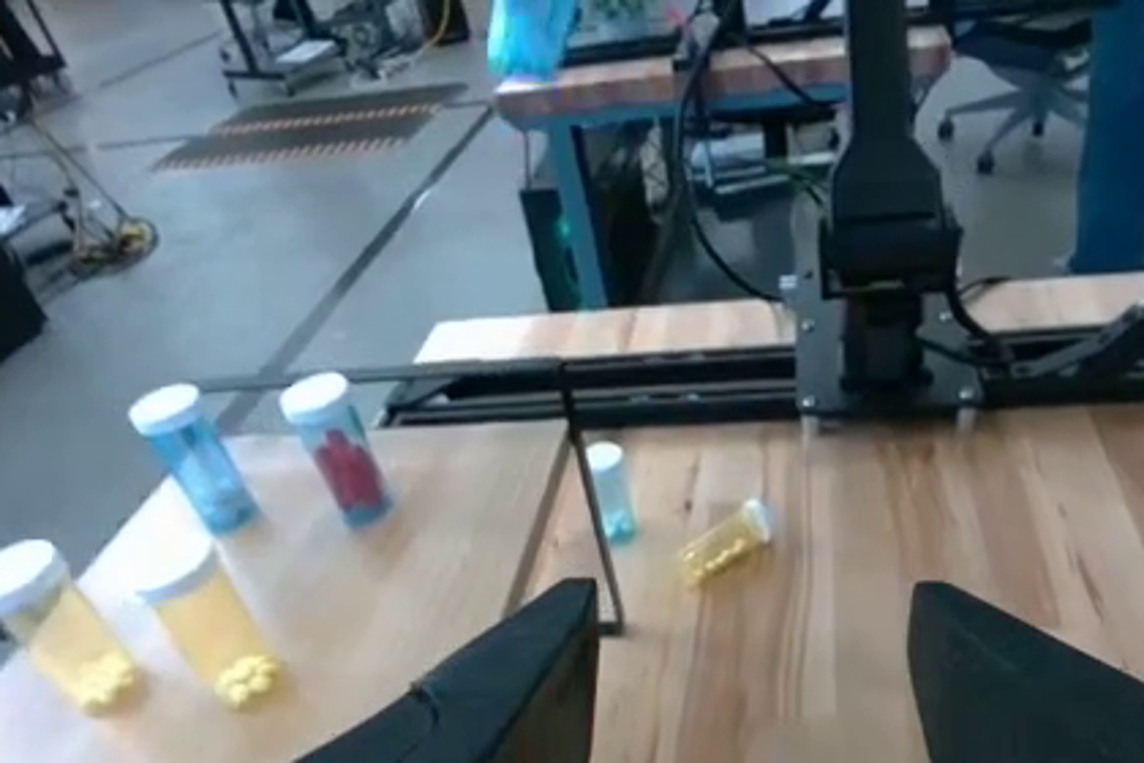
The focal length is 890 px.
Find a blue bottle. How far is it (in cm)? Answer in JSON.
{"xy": [167, 418], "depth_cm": 35.1}
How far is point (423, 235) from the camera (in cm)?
320.6
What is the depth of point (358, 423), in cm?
36.1
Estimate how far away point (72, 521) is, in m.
2.097
